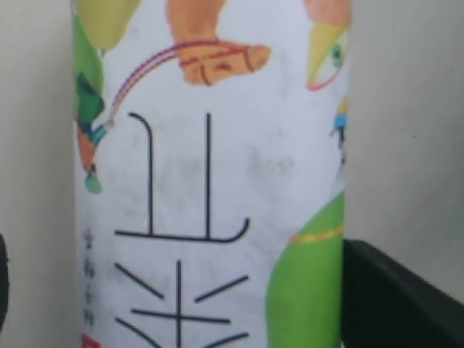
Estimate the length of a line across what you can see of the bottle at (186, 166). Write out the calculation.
Physical span ≈ 5.7 cm
Edges: (75, 166), (344, 166)
Span in pixels = 344 - 75 = 269 px
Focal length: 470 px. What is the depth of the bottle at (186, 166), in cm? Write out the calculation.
Distance from the camera = focal length * physical span / span in pixels = 470 * 5.7 / 269 = 10.0 cm
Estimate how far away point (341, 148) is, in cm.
9.7
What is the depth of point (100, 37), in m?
0.10
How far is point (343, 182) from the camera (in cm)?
9.9
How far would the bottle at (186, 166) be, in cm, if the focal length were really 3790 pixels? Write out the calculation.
Distance from the camera = focal length * physical span / span in pixels = 3790 * 5.7 / 269 = 80.3 cm
